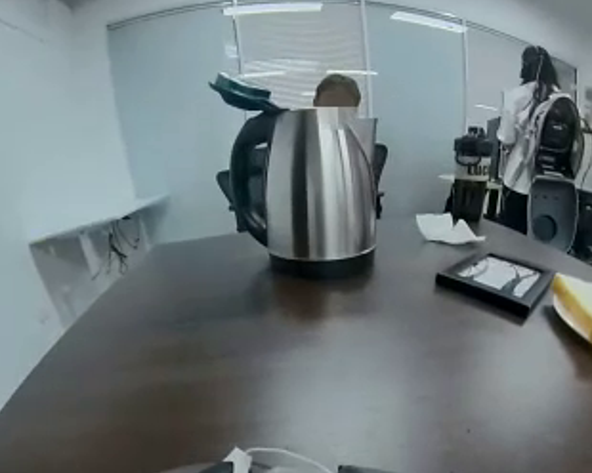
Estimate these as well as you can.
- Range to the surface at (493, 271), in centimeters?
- 33.8 centimeters.
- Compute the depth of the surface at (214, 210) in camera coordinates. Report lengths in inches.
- 107.7 inches, roughly.
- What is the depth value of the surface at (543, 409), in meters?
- 0.141 meters.
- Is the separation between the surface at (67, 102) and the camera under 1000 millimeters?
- No.
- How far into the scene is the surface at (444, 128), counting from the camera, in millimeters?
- Close to 2887 millimeters.
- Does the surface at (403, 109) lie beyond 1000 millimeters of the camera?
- Yes.
